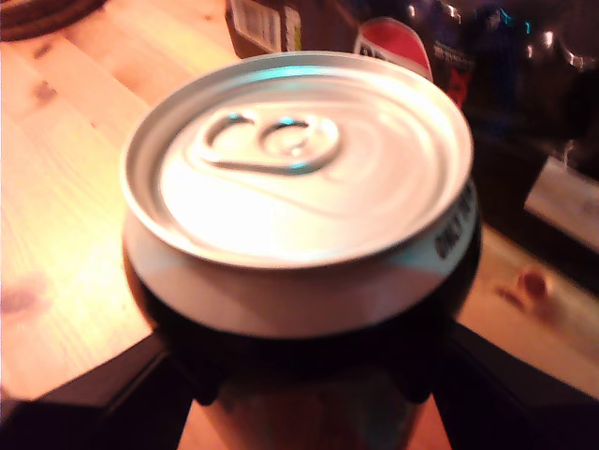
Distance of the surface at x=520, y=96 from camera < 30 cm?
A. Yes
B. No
A
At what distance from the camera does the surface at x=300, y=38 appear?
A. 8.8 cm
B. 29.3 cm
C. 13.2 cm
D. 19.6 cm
B
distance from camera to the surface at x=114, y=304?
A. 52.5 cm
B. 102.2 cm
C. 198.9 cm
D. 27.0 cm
D
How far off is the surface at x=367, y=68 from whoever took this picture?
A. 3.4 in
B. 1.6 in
A
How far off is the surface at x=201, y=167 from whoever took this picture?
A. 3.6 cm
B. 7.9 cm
B
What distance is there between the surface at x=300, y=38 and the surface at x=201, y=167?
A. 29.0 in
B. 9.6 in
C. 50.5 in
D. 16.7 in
B
